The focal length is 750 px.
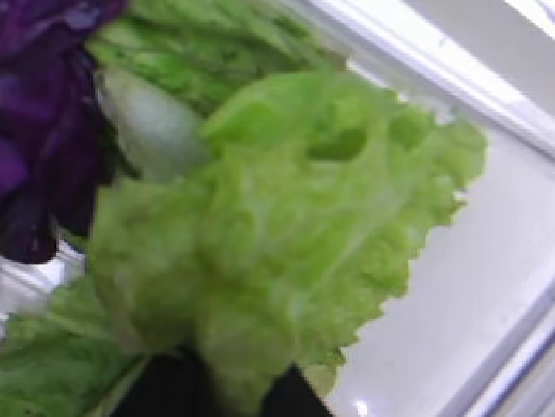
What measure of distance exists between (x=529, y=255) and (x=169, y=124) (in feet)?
0.290

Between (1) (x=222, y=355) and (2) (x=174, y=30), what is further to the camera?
(2) (x=174, y=30)

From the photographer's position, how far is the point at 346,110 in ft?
0.362

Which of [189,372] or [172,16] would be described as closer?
[189,372]

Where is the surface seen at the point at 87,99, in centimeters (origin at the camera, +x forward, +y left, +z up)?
(13.6, 3.5, 2.0)

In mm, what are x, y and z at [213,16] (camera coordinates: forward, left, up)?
(125, 11, 32)

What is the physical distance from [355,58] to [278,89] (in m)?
0.040

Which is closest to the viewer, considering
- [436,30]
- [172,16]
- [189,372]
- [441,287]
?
[189,372]

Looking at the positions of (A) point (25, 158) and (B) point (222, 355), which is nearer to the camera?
(B) point (222, 355)

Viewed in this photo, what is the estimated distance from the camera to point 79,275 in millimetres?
158

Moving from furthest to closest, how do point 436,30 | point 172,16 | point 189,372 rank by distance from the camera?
point 436,30, point 172,16, point 189,372

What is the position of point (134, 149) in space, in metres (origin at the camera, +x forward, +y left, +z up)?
(0.134, 0.026, 0.011)

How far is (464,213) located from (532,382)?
44 mm

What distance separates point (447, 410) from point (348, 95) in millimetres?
100

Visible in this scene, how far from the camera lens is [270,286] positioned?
0.103m

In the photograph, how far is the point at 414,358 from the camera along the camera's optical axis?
0.178 metres

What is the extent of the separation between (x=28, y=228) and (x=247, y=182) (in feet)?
0.222

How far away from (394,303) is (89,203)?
0.072 metres

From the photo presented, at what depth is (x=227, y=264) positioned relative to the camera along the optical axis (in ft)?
0.336

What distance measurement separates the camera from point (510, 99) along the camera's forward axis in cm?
15.9

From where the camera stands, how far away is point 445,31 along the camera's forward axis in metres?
0.152

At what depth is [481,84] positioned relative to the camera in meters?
0.157

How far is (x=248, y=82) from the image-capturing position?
5.29 inches
